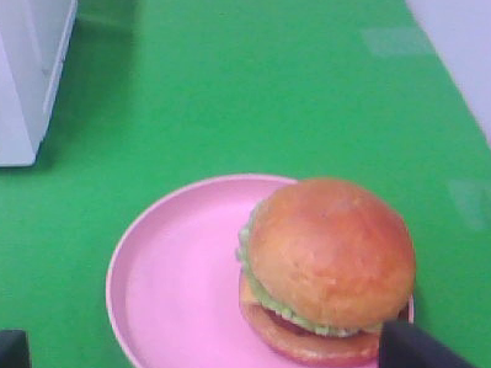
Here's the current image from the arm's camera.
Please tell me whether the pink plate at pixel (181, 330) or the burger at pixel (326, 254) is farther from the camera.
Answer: pink plate
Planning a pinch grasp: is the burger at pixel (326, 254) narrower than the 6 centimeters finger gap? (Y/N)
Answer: N
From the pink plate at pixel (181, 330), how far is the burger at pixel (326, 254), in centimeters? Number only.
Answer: 13.0
